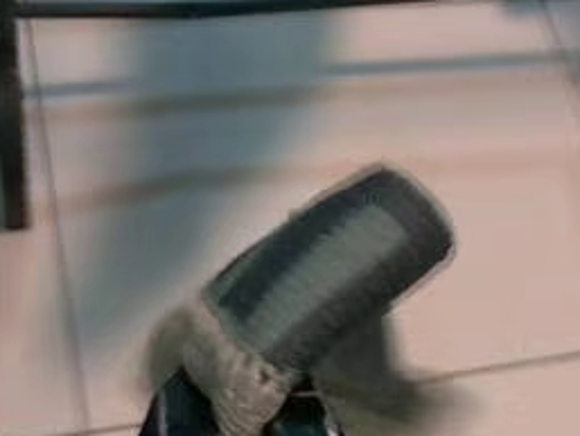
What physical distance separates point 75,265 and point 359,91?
312 millimetres

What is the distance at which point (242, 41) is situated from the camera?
0.871 meters

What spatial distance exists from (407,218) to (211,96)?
0.754m

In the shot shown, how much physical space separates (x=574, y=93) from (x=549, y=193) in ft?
0.363

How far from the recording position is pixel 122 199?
30.92 inches

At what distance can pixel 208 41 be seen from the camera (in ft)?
2.842

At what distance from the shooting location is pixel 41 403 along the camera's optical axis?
2.303ft

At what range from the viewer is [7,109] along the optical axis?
787mm

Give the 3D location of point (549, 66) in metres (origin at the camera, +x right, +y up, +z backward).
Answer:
(0.245, 0.145, -0.917)

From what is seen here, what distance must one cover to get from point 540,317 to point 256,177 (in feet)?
0.898

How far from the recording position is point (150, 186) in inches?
31.30

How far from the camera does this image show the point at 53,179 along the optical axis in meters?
0.785

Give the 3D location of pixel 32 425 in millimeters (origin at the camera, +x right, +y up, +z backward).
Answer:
(-202, -163, -693)

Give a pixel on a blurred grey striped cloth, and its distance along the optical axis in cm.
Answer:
(326, 272), 9.4 cm

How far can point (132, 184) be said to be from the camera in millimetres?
793
